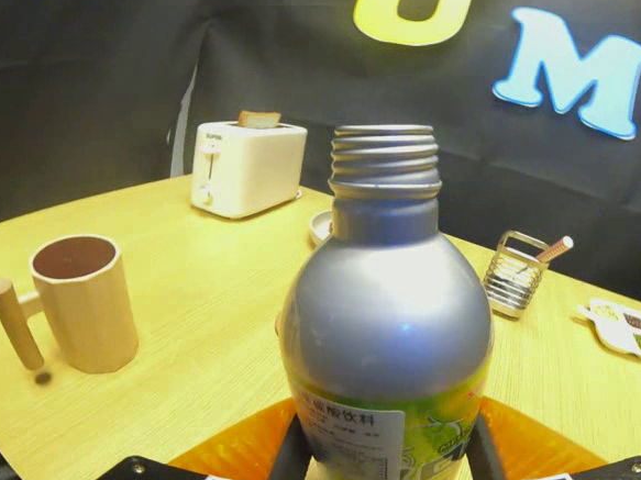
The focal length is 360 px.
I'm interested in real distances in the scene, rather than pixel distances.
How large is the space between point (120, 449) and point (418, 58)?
92.0 cm

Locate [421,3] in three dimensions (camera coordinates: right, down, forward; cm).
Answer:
(20.5, -66.6, 66.9)

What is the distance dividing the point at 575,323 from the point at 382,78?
0.734m

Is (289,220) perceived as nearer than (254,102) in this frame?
Yes

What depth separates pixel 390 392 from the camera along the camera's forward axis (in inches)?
3.07

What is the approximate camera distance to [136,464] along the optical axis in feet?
0.244

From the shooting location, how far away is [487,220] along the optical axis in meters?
0.738

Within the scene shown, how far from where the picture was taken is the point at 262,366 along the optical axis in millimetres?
298

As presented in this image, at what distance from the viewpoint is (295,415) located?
125 mm

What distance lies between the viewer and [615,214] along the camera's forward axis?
57.2 centimetres

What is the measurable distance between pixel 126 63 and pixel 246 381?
1.120 m

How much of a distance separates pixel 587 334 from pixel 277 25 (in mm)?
1146

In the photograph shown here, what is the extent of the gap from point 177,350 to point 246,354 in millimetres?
67

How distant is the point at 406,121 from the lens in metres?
0.783

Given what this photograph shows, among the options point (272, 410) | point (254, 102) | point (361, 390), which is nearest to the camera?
point (361, 390)

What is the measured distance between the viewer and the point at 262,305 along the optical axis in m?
0.392

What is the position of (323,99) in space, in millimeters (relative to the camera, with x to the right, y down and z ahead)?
(-5, -424, 885)

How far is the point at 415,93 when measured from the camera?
75.2 centimetres

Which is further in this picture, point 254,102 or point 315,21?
point 254,102

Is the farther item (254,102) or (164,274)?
(254,102)

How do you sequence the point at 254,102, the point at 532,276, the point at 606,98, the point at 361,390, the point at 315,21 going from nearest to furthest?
the point at 361,390 < the point at 532,276 < the point at 606,98 < the point at 315,21 < the point at 254,102

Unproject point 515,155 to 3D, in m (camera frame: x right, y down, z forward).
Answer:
(0.405, -0.215, 0.668)

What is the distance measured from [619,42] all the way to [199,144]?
89.6cm
